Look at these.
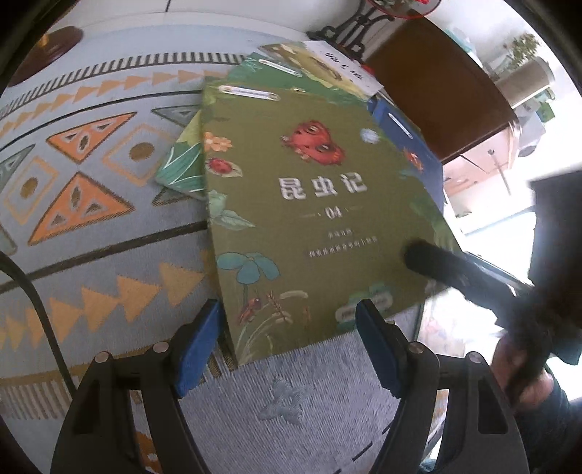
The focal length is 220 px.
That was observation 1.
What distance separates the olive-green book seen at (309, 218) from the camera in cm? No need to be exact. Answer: Approx. 14 cm.
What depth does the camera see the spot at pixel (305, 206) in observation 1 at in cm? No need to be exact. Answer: Approx. 14 cm.
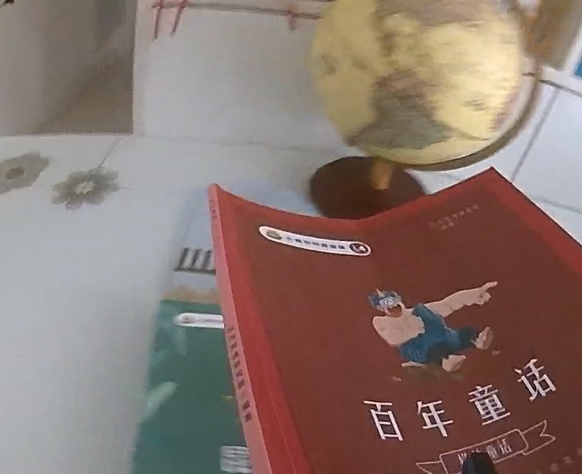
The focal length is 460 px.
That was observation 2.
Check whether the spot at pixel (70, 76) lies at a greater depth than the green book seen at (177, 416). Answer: Yes.
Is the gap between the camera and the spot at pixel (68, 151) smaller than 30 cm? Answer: No.
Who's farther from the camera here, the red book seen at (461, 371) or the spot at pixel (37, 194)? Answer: The spot at pixel (37, 194).
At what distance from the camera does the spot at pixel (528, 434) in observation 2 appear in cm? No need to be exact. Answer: Approx. 12 cm.
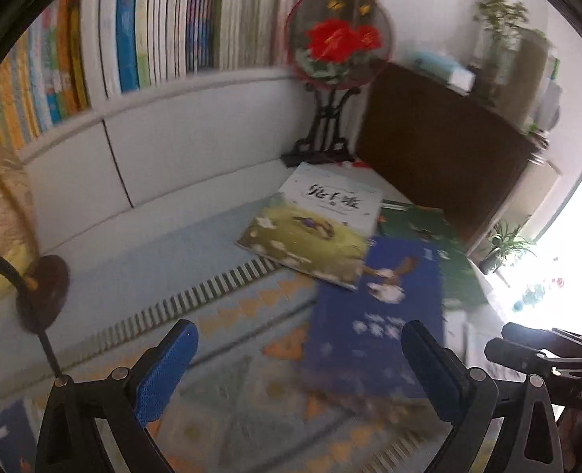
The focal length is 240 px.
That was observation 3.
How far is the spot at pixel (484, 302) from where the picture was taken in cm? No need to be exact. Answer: Approx. 28 cm.
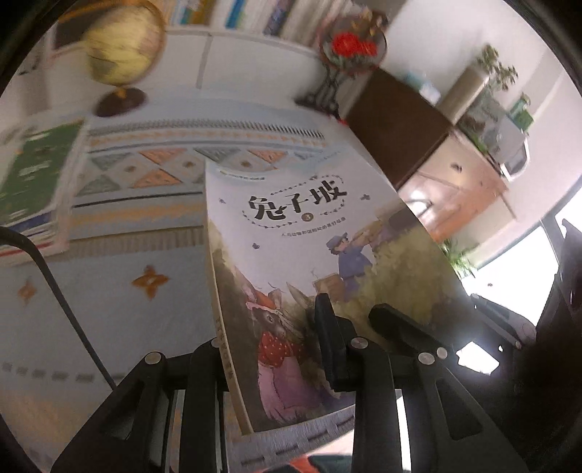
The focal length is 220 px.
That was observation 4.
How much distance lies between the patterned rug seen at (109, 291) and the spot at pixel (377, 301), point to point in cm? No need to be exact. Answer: Approx. 26 cm.
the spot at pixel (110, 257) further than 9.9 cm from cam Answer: Yes.
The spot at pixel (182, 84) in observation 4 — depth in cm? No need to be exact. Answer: Approx. 45 cm.
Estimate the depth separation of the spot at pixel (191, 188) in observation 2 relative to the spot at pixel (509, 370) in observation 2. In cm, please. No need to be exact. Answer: Approx. 33 cm.
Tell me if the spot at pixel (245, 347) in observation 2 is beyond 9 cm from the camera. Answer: Yes.
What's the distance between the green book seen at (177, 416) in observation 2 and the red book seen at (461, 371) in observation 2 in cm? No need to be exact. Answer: Approx. 18 cm.
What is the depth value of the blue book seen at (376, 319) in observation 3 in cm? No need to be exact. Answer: Approx. 25 cm.
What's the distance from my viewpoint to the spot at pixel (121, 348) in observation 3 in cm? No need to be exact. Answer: Approx. 21 cm.
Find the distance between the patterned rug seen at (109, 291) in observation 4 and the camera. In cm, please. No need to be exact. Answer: Approx. 18 cm.
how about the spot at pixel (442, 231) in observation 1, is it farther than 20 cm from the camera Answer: No.
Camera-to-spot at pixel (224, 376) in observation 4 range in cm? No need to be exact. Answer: Approx. 7 cm.
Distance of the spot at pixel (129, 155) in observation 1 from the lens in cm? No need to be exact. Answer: Approx. 11 cm.
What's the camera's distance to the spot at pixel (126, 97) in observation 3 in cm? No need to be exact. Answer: Approx. 24 cm.
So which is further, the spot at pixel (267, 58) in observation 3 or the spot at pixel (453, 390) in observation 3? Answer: The spot at pixel (267, 58) in observation 3.
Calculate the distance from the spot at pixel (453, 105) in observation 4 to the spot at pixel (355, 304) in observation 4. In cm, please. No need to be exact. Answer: Approx. 61 cm.
